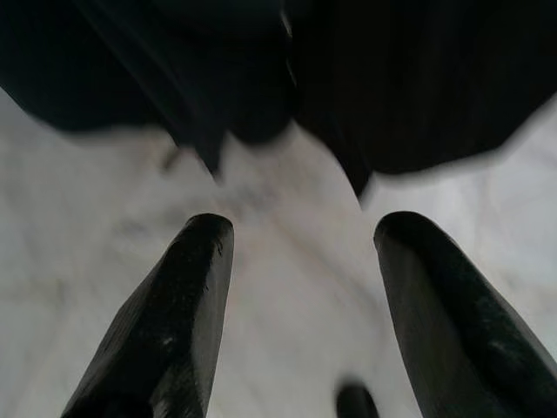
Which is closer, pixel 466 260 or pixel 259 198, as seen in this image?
pixel 466 260

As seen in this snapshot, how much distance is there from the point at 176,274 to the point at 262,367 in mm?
650

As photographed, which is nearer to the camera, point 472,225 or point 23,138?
point 472,225

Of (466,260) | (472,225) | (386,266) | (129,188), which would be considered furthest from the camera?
(129,188)

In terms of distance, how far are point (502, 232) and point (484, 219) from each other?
0.041 metres

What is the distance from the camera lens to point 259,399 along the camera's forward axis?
2.081 feet

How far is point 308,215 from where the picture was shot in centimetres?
74.1

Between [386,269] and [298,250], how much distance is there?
0.622m

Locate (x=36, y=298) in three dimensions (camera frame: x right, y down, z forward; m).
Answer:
(-0.572, 0.211, 0.814)

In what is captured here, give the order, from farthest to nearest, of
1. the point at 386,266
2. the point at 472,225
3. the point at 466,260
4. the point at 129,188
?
the point at 129,188, the point at 472,225, the point at 386,266, the point at 466,260

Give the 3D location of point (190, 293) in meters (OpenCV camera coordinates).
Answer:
(-0.016, 0.015, 0.062)

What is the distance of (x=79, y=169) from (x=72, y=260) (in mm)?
226

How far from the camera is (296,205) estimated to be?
753 mm

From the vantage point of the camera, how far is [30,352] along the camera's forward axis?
2.594ft

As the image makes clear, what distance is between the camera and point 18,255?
2.749 feet

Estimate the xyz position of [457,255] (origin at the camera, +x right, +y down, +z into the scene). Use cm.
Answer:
(3.7, 1.0, 7.4)

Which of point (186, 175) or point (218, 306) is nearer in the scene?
point (218, 306)

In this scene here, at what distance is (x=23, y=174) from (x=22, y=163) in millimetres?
32

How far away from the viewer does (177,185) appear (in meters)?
0.827

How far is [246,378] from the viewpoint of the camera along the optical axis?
0.648m

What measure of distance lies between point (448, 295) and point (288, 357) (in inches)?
25.29

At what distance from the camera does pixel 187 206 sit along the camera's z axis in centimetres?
80.6

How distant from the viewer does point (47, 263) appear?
0.827m
